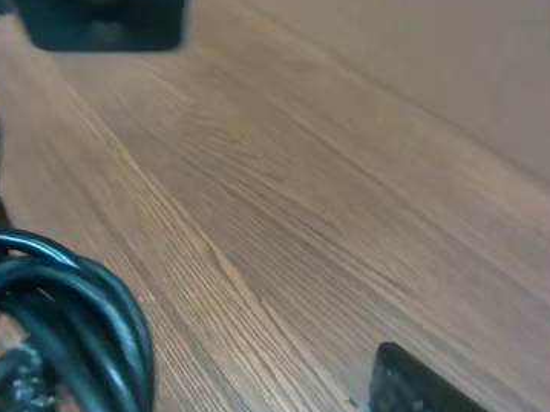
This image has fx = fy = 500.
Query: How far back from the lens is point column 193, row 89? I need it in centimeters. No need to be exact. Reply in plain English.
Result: Along the camera's viewing axis, point column 193, row 89 is 70 centimeters out.
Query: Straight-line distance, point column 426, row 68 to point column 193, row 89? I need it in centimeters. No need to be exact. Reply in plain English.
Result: Between point column 426, row 68 and point column 193, row 89, the distance is 32 centimeters.
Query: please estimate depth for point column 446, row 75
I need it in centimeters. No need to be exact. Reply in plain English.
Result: Looking through the camera, point column 446, row 75 is about 67 centimeters away.
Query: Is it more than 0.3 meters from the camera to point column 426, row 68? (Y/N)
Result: Y
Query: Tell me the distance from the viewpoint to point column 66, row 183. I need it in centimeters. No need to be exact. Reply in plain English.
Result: From the lens, point column 66, row 183 is about 55 centimeters away.
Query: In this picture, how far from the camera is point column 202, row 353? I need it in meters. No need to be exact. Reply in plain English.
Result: Point column 202, row 353 sits 0.43 meters from the camera.
